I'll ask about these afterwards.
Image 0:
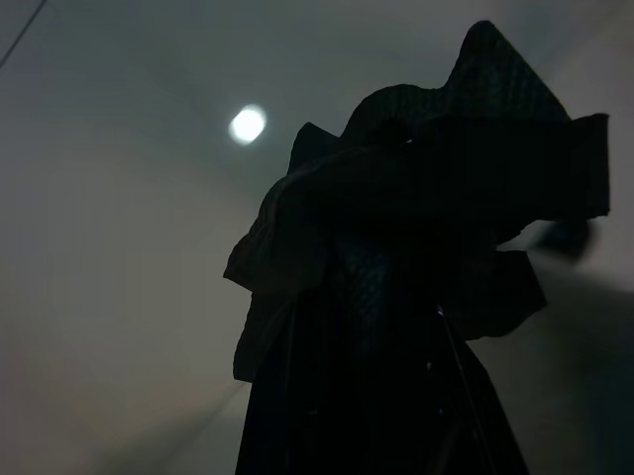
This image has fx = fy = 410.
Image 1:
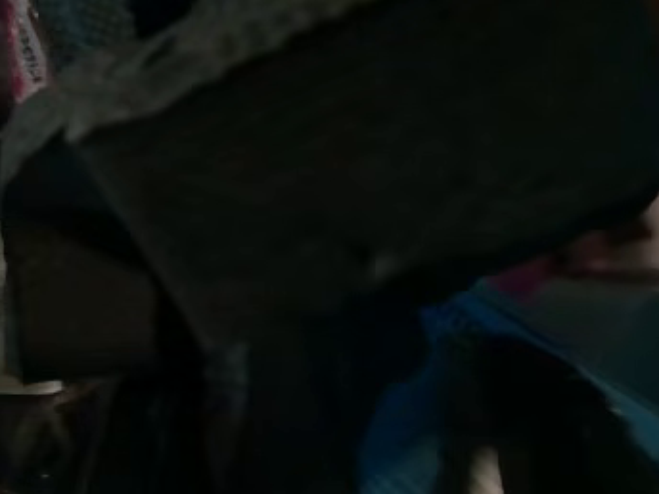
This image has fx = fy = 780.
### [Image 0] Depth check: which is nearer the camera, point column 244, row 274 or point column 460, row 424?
Point column 460, row 424.

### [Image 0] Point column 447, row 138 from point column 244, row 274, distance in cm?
6.2 cm.

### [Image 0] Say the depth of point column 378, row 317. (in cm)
8.8 cm.

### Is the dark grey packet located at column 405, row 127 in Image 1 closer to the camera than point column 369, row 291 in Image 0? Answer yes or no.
Yes.

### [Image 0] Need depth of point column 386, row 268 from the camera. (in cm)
9.2 cm.

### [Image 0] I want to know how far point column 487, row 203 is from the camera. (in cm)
7.6 cm.

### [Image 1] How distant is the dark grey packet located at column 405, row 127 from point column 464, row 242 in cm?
1.2 cm.

